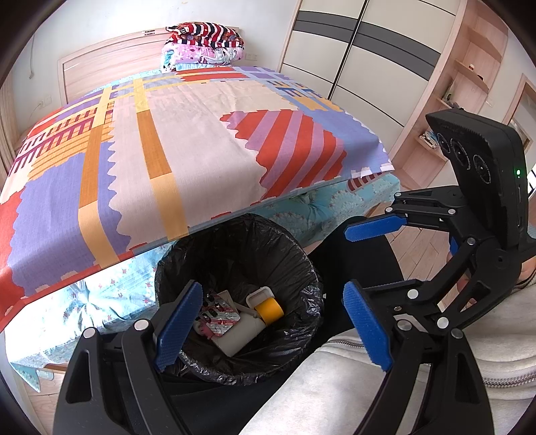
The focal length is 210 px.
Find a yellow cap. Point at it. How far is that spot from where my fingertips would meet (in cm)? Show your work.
Where the fingertips would meet: pixel (273, 282), depth ≈ 13.1 cm
Yellow cap: pixel (268, 310), depth ≈ 36.3 cm
Forward = object depth − fingertip depth = 36.3 − 13.1 = 23.2 cm
Right of the fingertips ≈ -0.9 cm
Down from the fingertips ≈ 11.6 cm
Distance = √(forward² + right² + down²) = √(23.2² + (-0.9)² + 11.6²) = 26.0 cm
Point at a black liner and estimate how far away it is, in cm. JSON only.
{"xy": [302, 268], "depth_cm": 32.0}
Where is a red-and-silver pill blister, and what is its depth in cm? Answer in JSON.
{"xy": [219, 316], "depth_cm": 35.0}
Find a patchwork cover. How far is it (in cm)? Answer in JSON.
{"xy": [188, 141], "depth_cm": 23.2}
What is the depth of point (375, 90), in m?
1.319
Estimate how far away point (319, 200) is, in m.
0.637
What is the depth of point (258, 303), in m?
0.389
